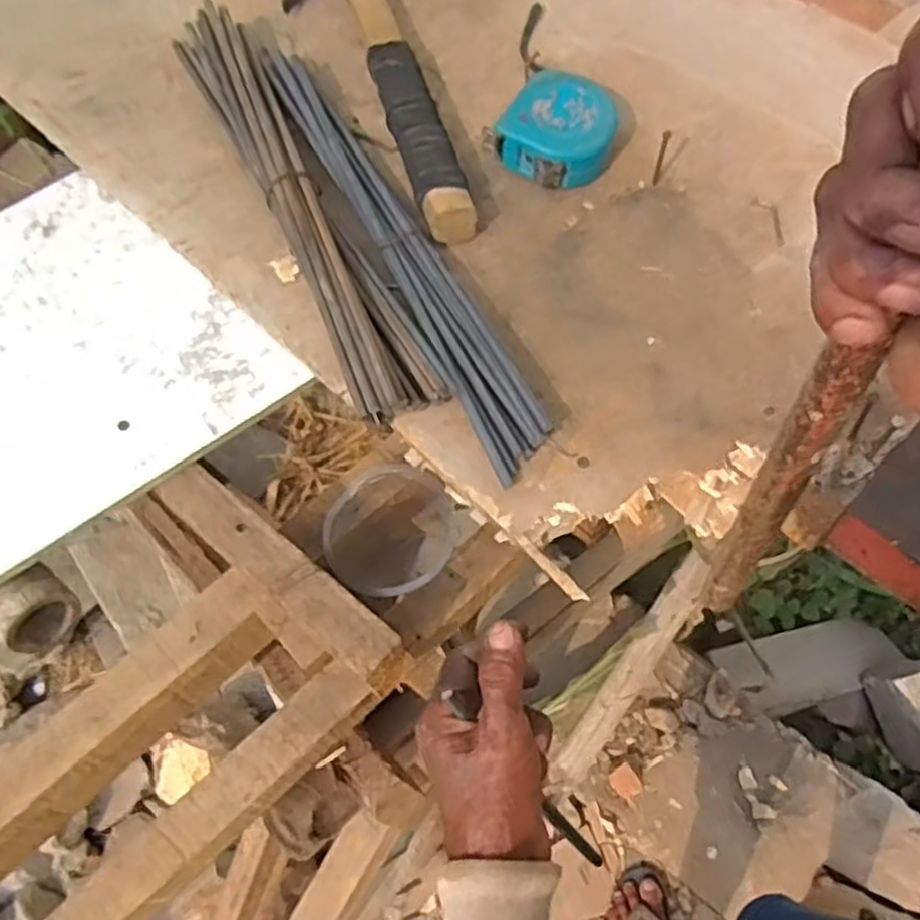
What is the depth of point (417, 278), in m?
0.53
